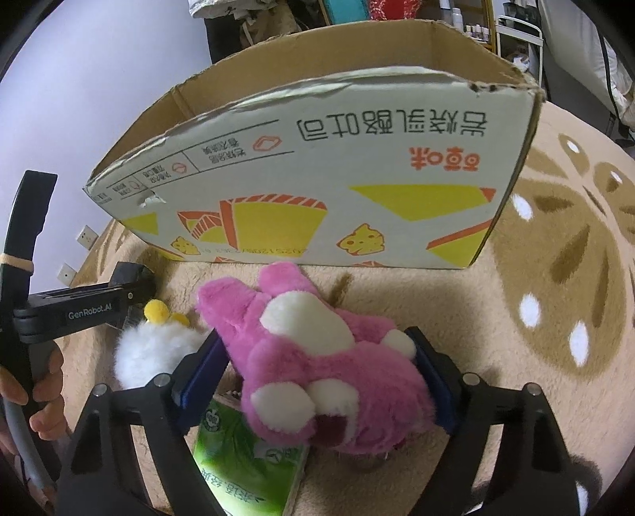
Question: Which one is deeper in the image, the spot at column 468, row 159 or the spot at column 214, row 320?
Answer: The spot at column 214, row 320

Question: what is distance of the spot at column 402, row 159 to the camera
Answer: 6.9 centimeters

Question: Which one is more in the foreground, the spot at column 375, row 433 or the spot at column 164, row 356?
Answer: The spot at column 375, row 433

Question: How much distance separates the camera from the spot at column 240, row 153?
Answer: 7.6 centimeters

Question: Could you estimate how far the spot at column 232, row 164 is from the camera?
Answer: 8.1 centimeters

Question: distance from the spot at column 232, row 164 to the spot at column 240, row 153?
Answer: 0.7 centimeters

